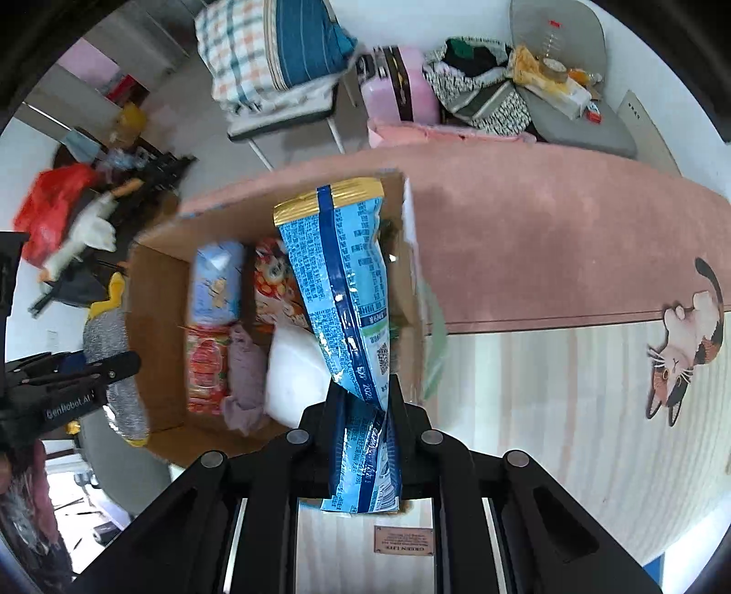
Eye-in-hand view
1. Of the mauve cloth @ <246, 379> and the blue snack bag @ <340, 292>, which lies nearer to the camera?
The blue snack bag
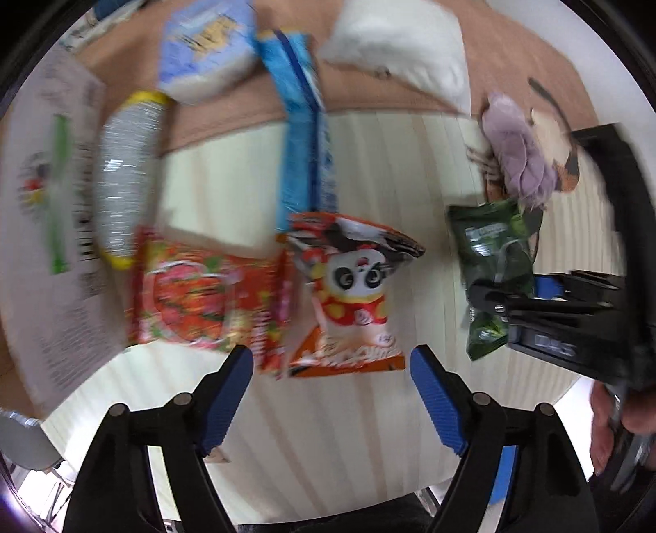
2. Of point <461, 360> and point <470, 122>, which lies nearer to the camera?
Point <470, 122>
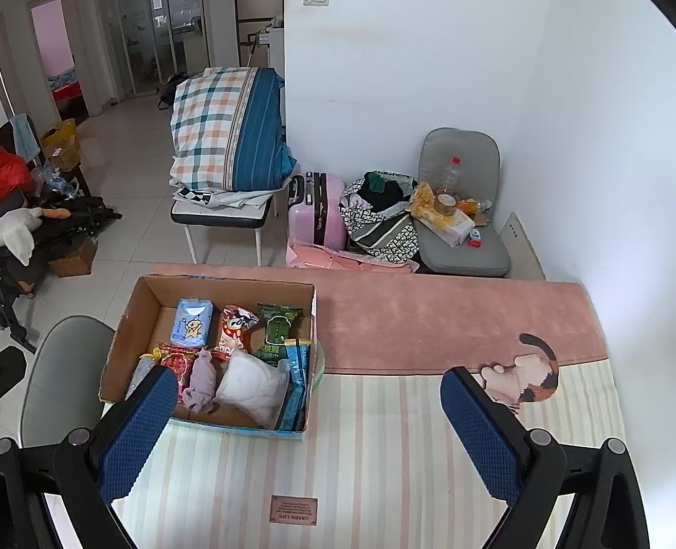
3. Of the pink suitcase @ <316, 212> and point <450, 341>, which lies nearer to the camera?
Point <450, 341>
